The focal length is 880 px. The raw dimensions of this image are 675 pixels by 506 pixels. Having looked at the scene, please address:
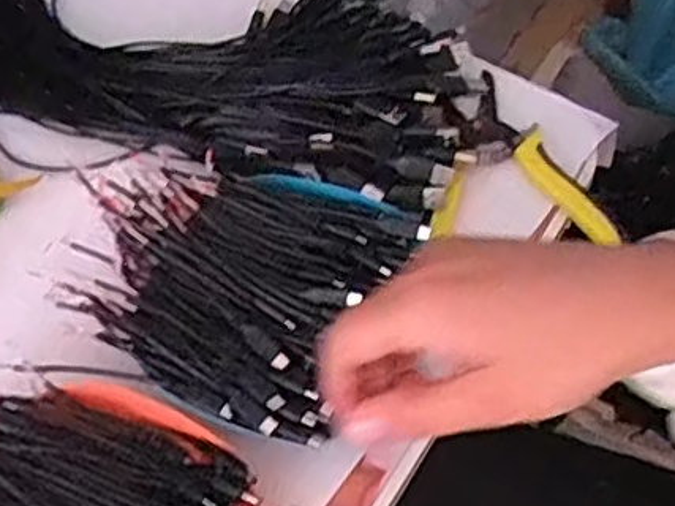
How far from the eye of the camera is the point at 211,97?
1.731 feet

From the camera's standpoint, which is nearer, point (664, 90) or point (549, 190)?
point (549, 190)

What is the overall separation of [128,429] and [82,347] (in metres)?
0.049

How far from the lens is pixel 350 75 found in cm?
51.6

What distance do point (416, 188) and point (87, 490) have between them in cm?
22.6

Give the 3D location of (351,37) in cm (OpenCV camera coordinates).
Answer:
(0.9, -13.3, 53.8)

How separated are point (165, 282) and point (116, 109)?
13.9 centimetres

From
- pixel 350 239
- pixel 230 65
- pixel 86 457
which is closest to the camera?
pixel 86 457

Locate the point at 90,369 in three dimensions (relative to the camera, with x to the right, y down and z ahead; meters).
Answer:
(-0.118, 0.055, 0.441)

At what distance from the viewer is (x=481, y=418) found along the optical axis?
12.72 inches

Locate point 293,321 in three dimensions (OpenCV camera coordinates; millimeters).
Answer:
(-21, 33, 443)

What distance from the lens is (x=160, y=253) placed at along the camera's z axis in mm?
459

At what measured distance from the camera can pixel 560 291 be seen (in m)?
0.313

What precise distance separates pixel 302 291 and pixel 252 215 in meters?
0.054

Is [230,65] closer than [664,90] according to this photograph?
Yes

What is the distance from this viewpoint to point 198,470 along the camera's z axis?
0.411 metres

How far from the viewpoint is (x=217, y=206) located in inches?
18.72

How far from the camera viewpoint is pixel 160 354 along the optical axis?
1.438ft

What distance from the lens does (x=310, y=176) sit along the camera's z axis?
1.605ft

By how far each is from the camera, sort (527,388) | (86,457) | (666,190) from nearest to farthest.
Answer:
(527,388)
(86,457)
(666,190)

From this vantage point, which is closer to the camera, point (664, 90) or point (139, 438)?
point (139, 438)

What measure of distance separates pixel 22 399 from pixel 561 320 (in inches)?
10.29

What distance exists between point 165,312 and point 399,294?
163mm
